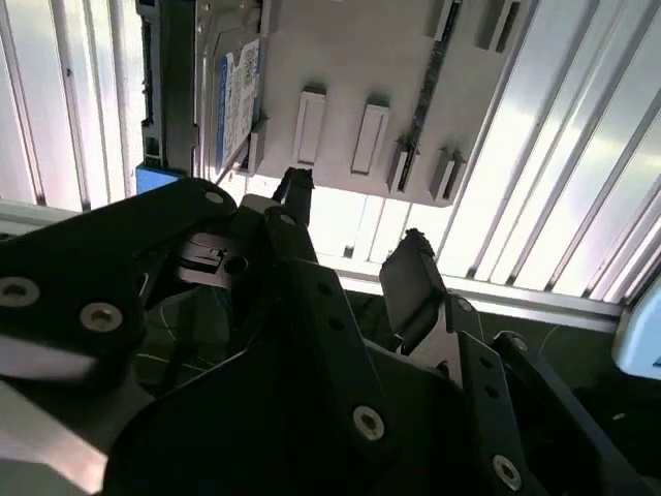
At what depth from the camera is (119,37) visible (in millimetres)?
292

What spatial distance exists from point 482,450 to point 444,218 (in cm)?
30.9

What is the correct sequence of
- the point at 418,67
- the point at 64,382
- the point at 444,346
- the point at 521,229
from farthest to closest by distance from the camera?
the point at 521,229 → the point at 418,67 → the point at 444,346 → the point at 64,382

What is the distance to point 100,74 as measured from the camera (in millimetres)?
306

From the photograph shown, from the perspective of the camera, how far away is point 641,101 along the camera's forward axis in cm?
30.4

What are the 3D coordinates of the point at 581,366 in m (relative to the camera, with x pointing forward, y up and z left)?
(0.461, -0.137, -0.288)

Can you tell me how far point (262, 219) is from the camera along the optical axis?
111 millimetres

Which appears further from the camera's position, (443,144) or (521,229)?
(521,229)

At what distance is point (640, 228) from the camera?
1.178ft

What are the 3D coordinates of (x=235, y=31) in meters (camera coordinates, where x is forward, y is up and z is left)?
(0.198, 0.104, 0.045)

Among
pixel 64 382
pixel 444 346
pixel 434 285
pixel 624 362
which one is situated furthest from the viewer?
pixel 624 362

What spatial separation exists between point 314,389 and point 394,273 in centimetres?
8.7

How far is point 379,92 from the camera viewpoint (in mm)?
298

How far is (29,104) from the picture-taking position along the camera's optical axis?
0.32 m

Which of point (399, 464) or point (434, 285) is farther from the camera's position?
point (434, 285)

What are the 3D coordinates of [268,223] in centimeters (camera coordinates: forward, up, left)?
(10.8, 0.6, 1.6)

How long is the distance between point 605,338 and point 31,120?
22.89 inches

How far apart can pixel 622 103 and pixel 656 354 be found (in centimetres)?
24.8

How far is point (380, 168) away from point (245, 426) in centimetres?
28.4

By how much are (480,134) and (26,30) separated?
0.34 meters

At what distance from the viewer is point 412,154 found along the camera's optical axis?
0.30m

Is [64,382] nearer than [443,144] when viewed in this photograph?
Yes

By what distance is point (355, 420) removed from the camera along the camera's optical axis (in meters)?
0.06
